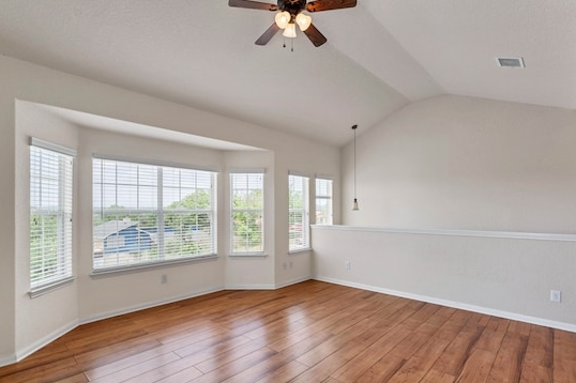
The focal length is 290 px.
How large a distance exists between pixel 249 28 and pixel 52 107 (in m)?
2.13

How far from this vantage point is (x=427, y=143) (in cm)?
569

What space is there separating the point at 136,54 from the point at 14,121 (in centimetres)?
129

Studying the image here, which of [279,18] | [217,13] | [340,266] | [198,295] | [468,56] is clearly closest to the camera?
[279,18]

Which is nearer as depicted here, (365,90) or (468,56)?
(468,56)

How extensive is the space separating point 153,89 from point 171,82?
252 millimetres

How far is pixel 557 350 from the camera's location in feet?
10.0

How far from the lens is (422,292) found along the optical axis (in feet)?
15.0

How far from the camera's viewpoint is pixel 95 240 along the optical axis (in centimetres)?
361

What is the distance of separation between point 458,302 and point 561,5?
3574 mm

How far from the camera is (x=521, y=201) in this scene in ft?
15.8

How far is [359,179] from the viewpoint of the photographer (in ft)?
21.4

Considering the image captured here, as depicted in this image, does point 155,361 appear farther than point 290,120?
No

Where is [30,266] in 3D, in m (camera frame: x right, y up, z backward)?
(-2.62, -0.77, -2.78)

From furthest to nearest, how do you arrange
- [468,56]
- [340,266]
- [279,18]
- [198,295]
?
[340,266], [198,295], [468,56], [279,18]

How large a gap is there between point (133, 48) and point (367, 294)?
182 inches

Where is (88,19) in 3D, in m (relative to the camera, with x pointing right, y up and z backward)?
(-1.69, 1.44, -2.42)

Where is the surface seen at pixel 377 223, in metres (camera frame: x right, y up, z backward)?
(1.85, -0.67, -6.27)

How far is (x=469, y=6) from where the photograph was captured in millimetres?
2403

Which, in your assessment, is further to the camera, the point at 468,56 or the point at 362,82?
the point at 362,82

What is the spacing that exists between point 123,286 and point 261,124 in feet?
10.4

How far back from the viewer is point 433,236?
4568 mm

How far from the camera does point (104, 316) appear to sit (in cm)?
359
